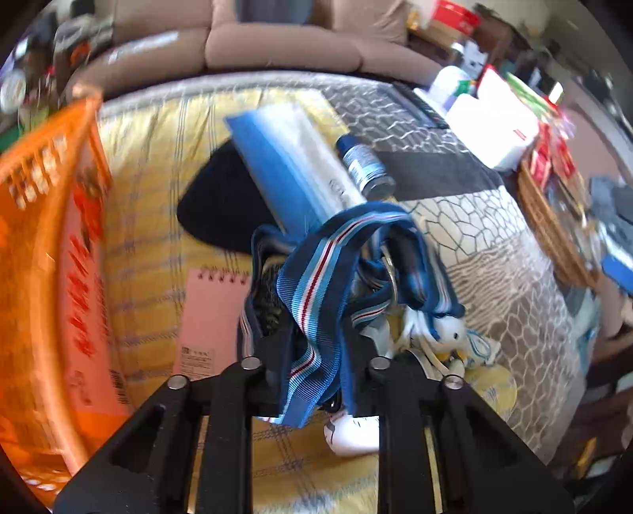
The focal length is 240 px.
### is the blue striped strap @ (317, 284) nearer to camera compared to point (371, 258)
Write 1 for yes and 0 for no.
1

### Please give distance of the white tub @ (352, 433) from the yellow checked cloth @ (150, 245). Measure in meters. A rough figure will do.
0.21 m.

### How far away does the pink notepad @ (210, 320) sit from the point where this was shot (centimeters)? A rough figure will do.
16 cm.

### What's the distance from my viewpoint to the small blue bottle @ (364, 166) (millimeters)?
242 mm.

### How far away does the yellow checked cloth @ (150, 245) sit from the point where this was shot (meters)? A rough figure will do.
0.18 m.

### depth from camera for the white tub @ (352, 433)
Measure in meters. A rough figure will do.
0.11 m.

